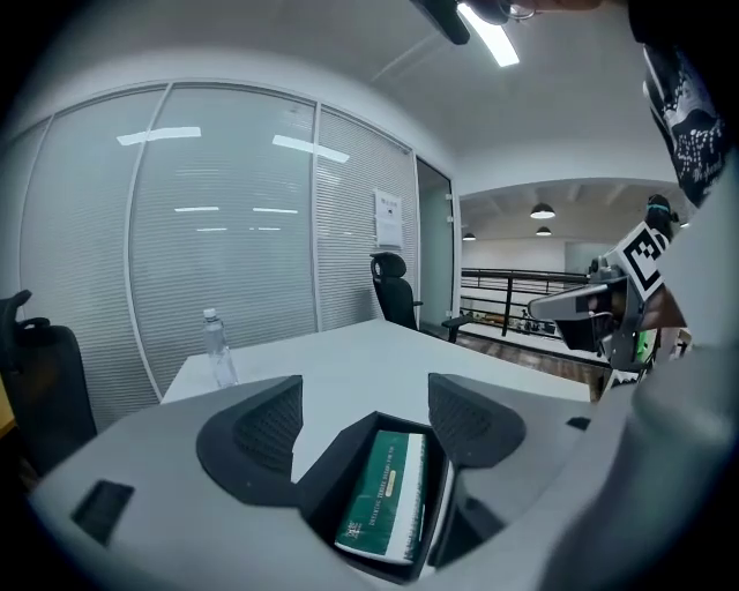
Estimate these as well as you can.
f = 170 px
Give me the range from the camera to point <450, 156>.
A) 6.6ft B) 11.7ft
A) 6.6ft
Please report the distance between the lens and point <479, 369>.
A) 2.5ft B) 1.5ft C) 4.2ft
B) 1.5ft
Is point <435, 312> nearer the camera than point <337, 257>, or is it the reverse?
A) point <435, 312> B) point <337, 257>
B) point <337, 257>
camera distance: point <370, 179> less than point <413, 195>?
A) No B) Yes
B) Yes
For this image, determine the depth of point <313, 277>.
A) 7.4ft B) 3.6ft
B) 3.6ft
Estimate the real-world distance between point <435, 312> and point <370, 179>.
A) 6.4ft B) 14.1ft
A) 6.4ft
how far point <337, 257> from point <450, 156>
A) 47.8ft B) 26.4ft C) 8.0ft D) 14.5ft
C) 8.0ft
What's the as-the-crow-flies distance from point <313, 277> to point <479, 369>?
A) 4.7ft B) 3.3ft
B) 3.3ft
